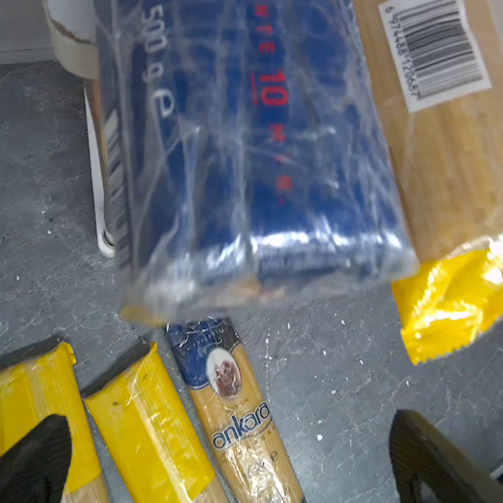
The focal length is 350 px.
Q1. How far is the navy-ended spaghetti pack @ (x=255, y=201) displaced sideways from the gripper fingers (centimetres)? Digits only. Count left as positive.
A1. -0.5

Q2. For the navy-ended spaghetti pack, give the up-or-down offset from the gripper's boresight in the wrist image. I need it in centimetres. Digits only. Count up as positive.
A2. 6.3

Q3. Camera distance of the navy-ended spaghetti pack (centimetres)? Digits only.
A3. 6.6

